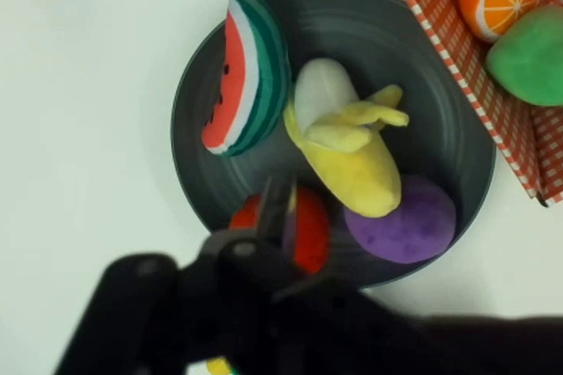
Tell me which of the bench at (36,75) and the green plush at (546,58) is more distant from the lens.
The more distant is the bench.
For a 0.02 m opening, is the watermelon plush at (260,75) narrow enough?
no
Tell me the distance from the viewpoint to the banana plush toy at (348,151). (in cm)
I'd say 36.0 cm.
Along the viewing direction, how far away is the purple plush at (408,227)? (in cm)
Its depth is about 40.9 cm.
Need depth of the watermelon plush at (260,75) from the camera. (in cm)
It's 37.7 cm away.
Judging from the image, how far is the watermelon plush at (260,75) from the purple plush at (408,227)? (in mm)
The distance is about 154 mm.
